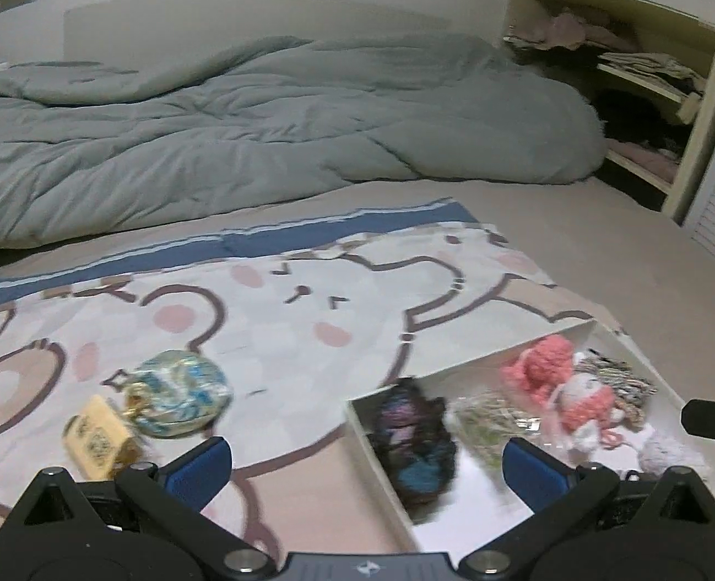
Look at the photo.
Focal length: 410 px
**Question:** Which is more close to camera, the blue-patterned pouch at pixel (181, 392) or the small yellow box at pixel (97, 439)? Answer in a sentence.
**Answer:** Weighing the blue-patterned pouch at pixel (181, 392) against the small yellow box at pixel (97, 439) for camera distance, the nearer is the small yellow box.

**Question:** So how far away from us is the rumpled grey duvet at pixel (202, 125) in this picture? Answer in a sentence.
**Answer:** The rumpled grey duvet at pixel (202, 125) has a depth from the camera of 70.5 cm.

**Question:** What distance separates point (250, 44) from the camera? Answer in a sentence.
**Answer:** Point (250, 44) lies at roughly 88.1 cm from the camera.

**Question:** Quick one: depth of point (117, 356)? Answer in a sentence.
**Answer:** Measured from the camera, point (117, 356) is 35.9 cm away.

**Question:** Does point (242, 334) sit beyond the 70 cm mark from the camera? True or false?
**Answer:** false

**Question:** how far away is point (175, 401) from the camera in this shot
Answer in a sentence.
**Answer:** Point (175, 401) is at a depth of 30.8 cm.

